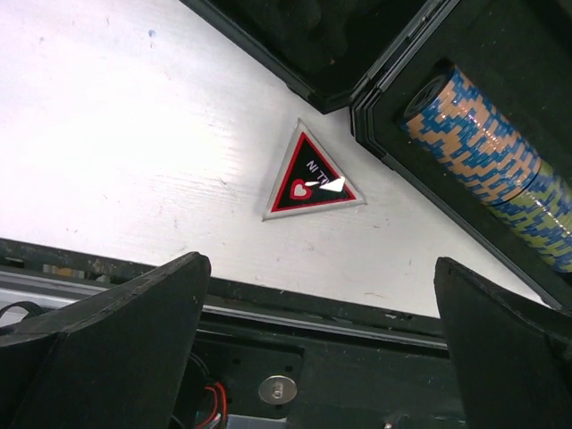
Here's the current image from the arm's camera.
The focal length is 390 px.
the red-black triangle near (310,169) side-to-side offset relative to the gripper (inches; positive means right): -0.4
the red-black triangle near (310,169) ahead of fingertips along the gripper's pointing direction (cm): 10.3
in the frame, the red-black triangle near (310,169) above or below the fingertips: above
